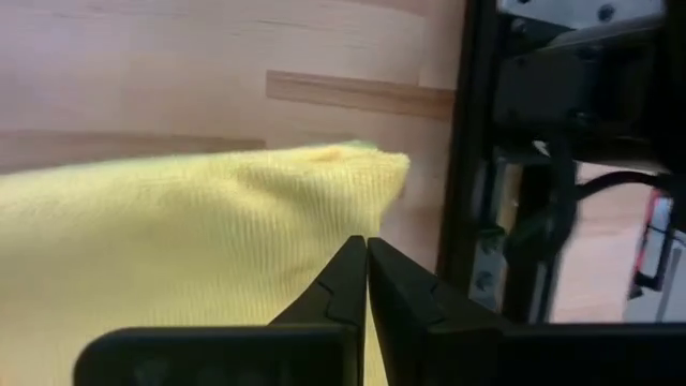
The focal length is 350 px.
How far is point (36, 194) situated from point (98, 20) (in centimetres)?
6.4

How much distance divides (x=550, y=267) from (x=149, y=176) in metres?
0.207

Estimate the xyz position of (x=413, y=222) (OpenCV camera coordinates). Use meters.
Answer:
(0.037, 0.015, 0.182)

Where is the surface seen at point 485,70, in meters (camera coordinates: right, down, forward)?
(0.063, -0.055, 0.153)

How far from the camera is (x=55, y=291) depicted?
0.128 metres

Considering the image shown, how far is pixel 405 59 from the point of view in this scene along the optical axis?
0.531 feet

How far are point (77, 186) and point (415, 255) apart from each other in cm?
15.3

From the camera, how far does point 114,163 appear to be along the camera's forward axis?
130 mm

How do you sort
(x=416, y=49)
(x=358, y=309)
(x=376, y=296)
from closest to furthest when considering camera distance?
(x=358, y=309), (x=376, y=296), (x=416, y=49)

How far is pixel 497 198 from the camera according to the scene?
0.173 meters

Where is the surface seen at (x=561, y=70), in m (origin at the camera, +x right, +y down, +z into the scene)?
(0.076, -0.043, 0.120)

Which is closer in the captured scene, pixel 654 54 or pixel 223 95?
pixel 654 54

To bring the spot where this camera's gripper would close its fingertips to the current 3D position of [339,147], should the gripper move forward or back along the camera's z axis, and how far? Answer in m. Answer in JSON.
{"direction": "forward", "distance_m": 0.047}

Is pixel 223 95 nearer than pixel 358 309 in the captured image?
No

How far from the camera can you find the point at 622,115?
0.109 meters

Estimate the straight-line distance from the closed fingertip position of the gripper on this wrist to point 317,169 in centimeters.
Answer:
5.2

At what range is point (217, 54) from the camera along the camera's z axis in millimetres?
134

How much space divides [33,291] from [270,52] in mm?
126

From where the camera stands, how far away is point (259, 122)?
0.145 m

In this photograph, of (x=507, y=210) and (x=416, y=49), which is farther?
(x=507, y=210)

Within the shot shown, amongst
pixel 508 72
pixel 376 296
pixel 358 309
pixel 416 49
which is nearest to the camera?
pixel 358 309

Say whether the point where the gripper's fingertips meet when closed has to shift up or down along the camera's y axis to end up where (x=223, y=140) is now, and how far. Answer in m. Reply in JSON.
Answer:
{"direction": "up", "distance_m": 0.040}

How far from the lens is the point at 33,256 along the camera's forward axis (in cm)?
12.3

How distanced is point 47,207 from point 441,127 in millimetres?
167

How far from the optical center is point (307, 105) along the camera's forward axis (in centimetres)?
15.1

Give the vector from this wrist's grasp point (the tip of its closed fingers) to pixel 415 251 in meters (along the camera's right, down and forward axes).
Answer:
(0.028, 0.012, 0.078)

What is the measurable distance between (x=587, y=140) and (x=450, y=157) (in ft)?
0.217
